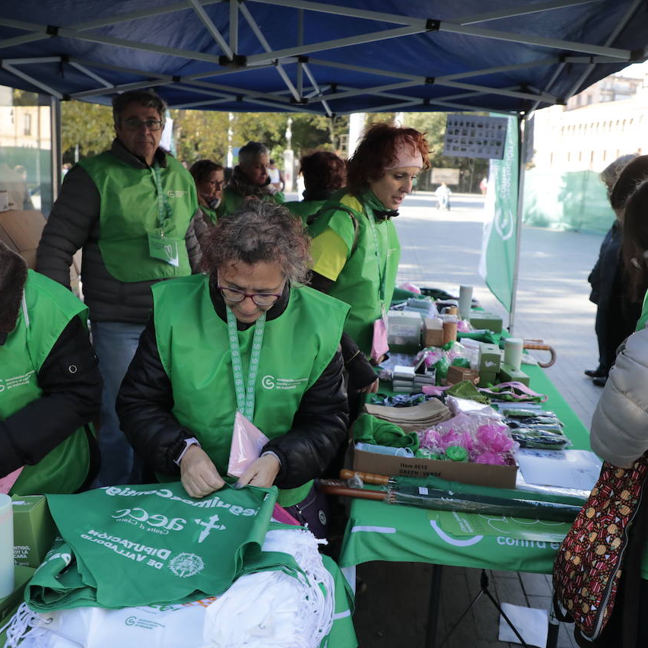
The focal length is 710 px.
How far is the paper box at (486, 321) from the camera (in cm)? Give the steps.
Edges: (469, 320), (503, 327)
Actual size ≈ 22.5 cm
Size in pixels = √((503 − 469)² + (327 − 320)²) = 35 px
Depth = focal length × actual size / size in pixels = 710 × 22.5 / 35 = 456.4 cm
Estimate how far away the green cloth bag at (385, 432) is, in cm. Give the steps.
Edges: (352, 426), (417, 437)
Actual size ≈ 24.3 cm
Size in pixels = √((417 − 352)² + (437 − 426)²) = 66 px
Depth = focal length × actual size / size in pixels = 710 × 24.3 / 66 = 261.4 cm
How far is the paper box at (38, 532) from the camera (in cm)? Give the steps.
Edges: (33, 495), (35, 568)
Actual size ≈ 16.1 cm
Size in pixels = √((35 − 33)² + (568 − 495)²) = 73 px
Depth = focal length × actual size / size in pixels = 710 × 16.1 / 73 = 156.6 cm
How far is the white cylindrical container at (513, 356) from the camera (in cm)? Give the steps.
Edges: (513, 337), (512, 371)
Actual size ≈ 17.7 cm
Size in pixels = √((513 − 512)² + (371 − 337)²) = 34 px
Depth = focal length × actual size / size in pixels = 710 × 17.7 / 34 = 369.6 cm
